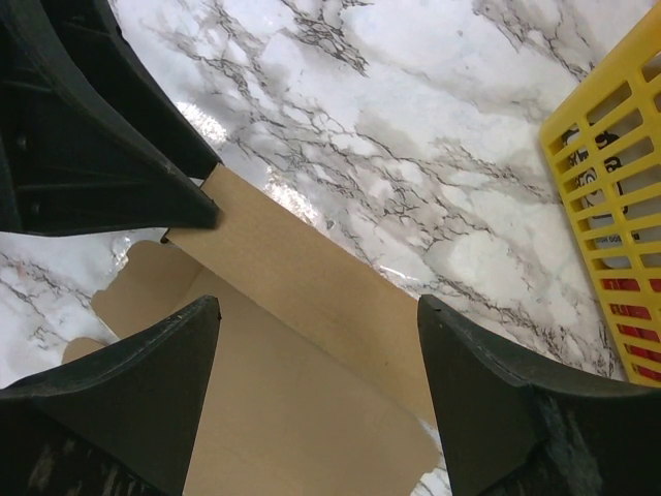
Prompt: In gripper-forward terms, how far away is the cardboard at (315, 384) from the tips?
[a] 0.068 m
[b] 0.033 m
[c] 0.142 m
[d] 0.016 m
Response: b

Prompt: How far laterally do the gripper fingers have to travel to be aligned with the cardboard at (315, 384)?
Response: 0.006 m left

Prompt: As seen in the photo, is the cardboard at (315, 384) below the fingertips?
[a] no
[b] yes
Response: b

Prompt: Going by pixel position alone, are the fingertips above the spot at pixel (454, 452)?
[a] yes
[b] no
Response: a

